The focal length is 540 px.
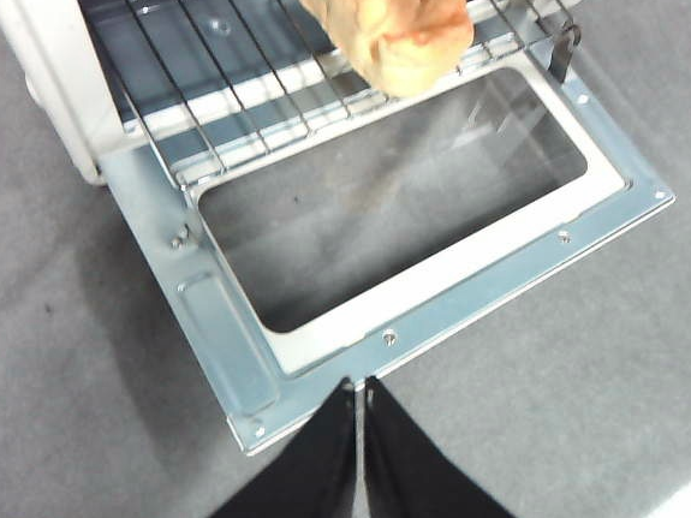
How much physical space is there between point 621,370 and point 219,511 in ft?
1.04

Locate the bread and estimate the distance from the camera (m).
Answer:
[388,28], 0.256 m

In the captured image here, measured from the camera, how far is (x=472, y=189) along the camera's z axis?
0.36 meters

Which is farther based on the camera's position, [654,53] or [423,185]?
[654,53]

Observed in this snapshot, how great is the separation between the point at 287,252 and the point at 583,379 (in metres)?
0.19

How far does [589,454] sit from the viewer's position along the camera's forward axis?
1.002 ft

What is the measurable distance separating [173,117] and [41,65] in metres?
0.08

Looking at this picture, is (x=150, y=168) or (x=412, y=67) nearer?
(x=412, y=67)

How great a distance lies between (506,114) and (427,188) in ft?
0.30

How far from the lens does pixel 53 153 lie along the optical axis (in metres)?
0.32

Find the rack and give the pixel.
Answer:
[207,83]

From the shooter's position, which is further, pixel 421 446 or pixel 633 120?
pixel 633 120

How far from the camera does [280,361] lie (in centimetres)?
26.0

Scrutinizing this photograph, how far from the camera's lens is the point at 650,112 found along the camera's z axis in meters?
0.41

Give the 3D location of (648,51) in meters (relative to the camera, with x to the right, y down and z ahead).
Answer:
(0.246, -0.169, 0.440)

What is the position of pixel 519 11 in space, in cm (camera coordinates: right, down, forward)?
(11.7, -16.7, 36.7)

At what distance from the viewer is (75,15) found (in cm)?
19.7

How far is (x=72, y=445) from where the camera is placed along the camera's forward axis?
26.6 cm

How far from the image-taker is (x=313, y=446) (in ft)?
0.29
